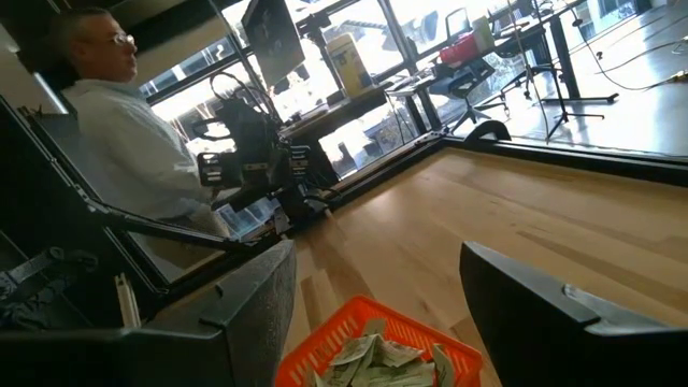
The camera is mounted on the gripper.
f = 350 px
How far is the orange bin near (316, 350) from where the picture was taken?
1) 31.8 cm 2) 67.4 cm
1
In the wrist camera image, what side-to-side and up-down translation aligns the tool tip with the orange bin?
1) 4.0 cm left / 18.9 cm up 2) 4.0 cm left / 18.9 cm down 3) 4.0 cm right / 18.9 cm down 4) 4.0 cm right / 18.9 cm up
2
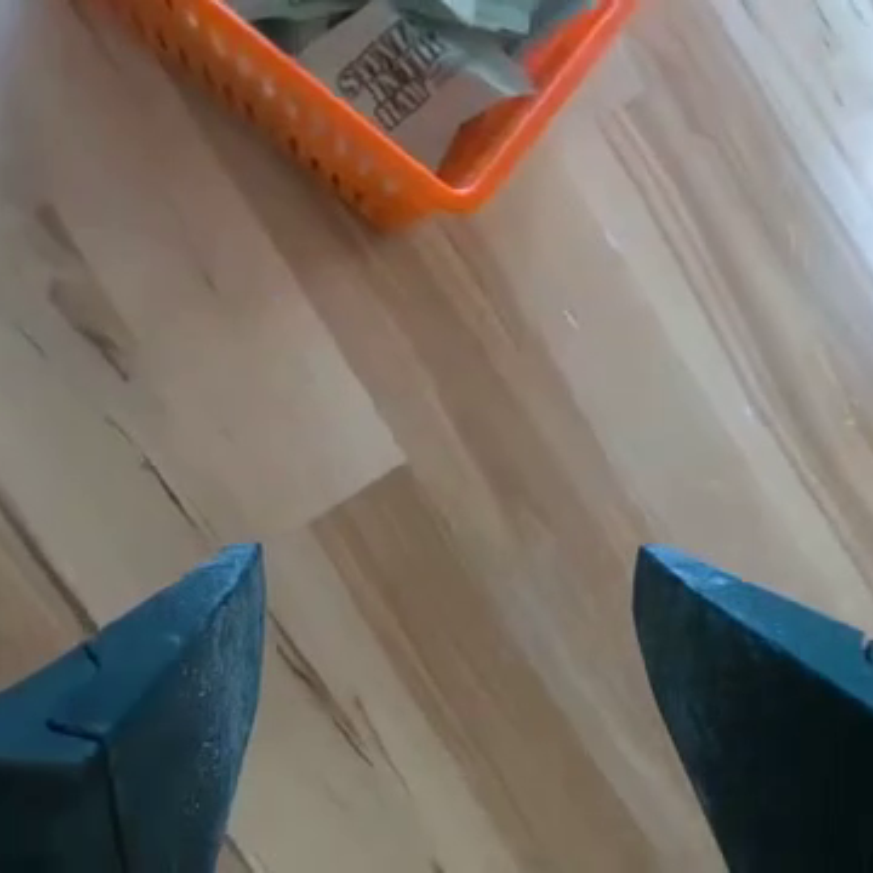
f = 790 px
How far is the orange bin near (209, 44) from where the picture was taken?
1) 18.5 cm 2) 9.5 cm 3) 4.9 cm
1
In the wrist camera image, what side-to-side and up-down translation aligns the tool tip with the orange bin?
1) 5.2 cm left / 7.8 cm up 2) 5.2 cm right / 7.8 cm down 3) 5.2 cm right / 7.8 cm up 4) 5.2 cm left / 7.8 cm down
1
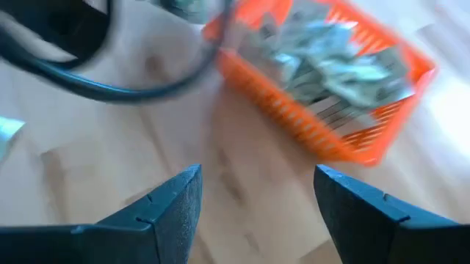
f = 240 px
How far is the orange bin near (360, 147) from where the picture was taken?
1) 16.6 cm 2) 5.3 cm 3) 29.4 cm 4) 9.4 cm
1
